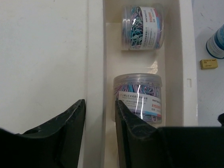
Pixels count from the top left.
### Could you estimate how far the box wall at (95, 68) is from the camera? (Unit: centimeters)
The box wall at (95, 68) sits about 15.3cm away.

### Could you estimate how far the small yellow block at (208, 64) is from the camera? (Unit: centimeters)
The small yellow block at (208, 64) sits about 37.4cm away.

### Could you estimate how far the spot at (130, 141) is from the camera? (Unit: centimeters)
The spot at (130, 141) sits about 6.5cm away.

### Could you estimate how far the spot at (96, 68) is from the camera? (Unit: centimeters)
The spot at (96, 68) sits about 15.2cm away.

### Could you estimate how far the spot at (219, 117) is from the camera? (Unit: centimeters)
The spot at (219, 117) sits about 15.0cm away.

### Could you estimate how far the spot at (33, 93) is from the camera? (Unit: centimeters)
The spot at (33, 93) sits about 16.6cm away.

